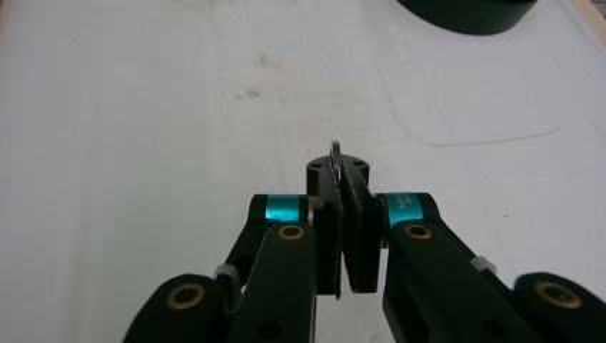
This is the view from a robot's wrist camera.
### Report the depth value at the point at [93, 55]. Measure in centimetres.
21.3 centimetres

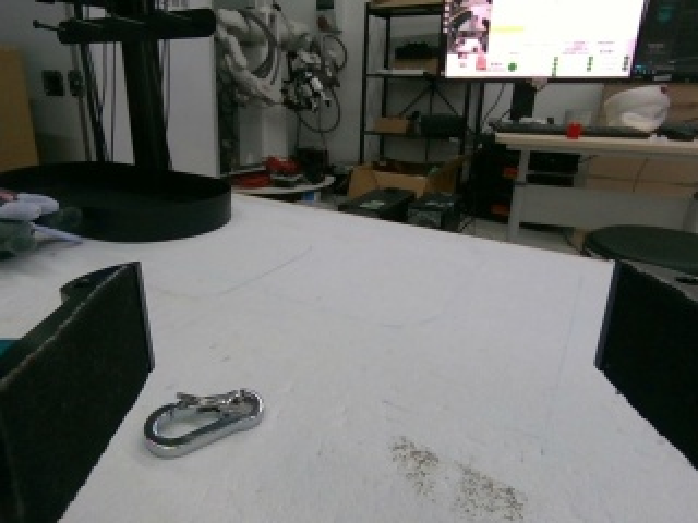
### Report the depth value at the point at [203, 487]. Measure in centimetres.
16.4 centimetres

